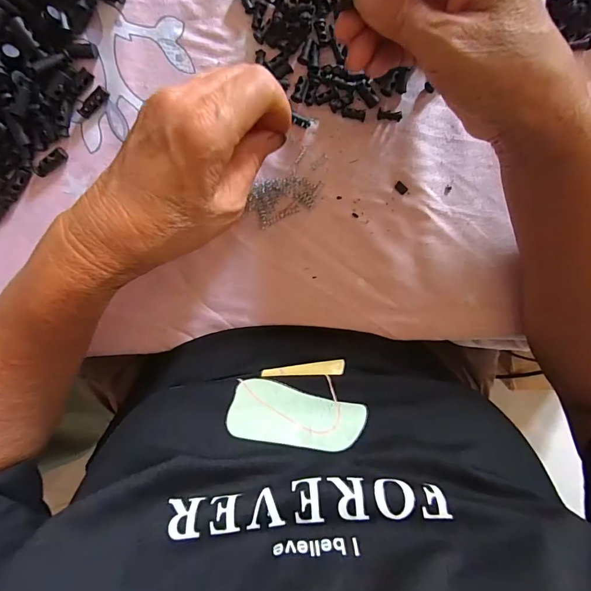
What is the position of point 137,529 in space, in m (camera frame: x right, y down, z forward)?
(-0.070, 0.103, 0.180)

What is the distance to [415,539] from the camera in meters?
0.17

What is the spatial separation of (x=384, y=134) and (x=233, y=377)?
0.646 ft

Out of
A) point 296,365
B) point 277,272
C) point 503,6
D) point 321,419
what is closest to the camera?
point 503,6

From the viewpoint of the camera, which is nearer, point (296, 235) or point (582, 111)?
point (582, 111)

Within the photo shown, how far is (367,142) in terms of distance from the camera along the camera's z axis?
0.27 metres

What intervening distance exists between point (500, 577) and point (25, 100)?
0.36 metres

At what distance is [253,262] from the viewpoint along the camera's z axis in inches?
11.31

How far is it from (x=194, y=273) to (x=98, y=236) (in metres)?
0.10

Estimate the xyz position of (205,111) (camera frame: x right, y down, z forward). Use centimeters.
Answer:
(-4.2, -8.8, 17.7)

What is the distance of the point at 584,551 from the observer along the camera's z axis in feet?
0.59

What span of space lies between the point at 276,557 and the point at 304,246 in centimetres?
18.6

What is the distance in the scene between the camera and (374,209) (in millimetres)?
276

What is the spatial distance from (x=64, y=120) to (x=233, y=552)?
0.28 m

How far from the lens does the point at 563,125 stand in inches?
7.10

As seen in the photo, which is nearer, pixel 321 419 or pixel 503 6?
pixel 503 6

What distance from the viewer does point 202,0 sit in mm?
249

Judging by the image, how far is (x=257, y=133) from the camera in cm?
22.1

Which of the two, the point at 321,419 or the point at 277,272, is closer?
the point at 321,419

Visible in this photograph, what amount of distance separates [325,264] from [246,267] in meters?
0.06

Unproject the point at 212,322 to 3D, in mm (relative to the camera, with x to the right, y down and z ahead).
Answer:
(-63, 19, 298)

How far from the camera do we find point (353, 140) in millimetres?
267

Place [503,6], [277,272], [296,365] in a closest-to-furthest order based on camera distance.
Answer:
[503,6] → [296,365] → [277,272]
